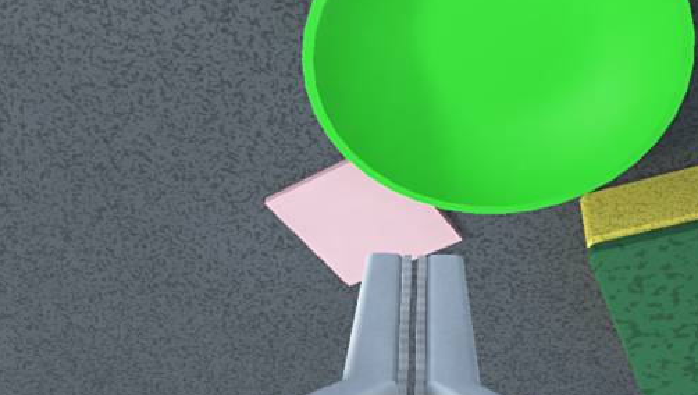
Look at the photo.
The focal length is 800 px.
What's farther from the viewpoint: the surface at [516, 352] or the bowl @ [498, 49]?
the surface at [516, 352]

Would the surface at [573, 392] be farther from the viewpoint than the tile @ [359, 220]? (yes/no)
yes

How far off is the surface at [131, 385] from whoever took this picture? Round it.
39 cm

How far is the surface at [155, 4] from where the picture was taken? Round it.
25 cm

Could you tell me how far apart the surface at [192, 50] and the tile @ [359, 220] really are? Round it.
9 cm

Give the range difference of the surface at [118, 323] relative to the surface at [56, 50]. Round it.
10 cm

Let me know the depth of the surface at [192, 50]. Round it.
26 cm

